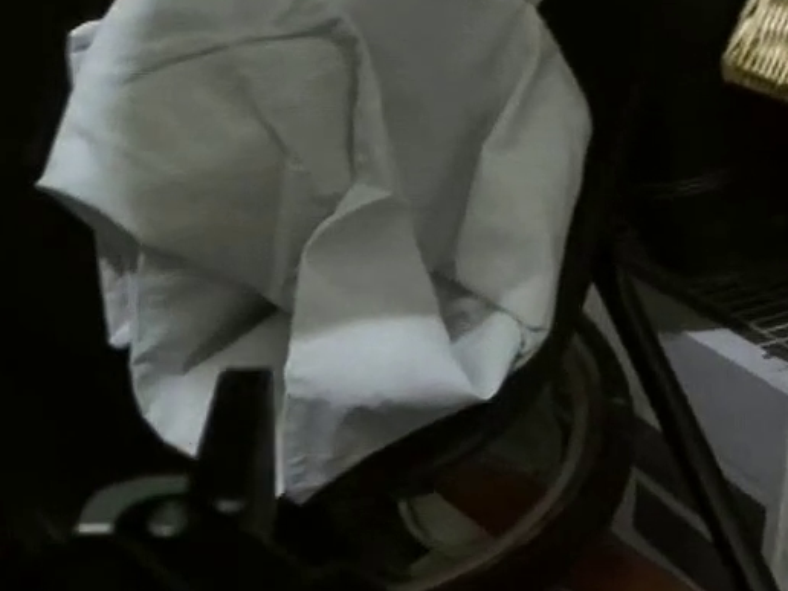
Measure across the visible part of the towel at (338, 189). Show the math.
True size ≈ 22.6 cm
Opposite edges: (58, 130), (564, 238)
Size in the image = sqrt((564 - 58)^2 + (238 - 130)^2) = 517 px
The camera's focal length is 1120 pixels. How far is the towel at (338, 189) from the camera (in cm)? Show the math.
Distance from the camera = focal length * true size / size in the image = 1120 * 22.6 / 517 = 49.0 cm
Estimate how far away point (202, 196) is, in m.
0.470
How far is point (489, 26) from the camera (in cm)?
51.2
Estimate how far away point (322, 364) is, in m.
0.456
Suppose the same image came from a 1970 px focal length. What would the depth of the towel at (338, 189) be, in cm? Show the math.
Distance from the camera = focal length * true size / size in the image = 1970 * 22.6 / 517 = 86.1 cm
